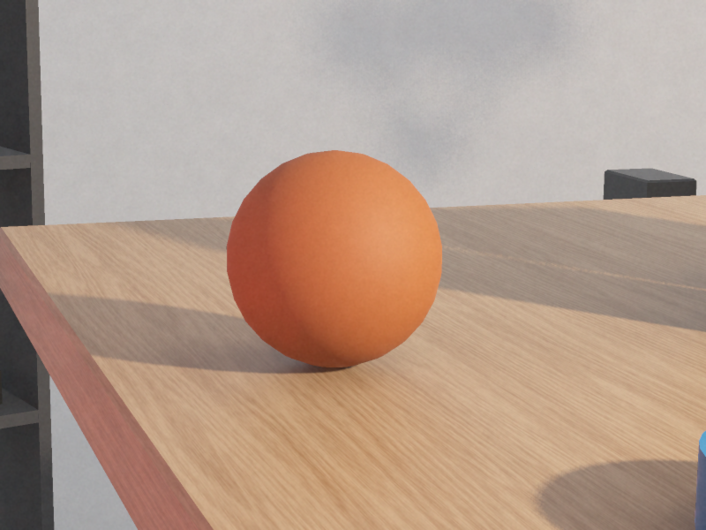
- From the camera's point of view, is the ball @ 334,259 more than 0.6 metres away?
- Nope.
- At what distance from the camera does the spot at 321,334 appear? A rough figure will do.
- Roughly 0.45 metres.
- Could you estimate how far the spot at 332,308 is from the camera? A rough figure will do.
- Roughly 0.44 metres.
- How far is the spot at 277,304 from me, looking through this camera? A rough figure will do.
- Roughly 0.45 metres.
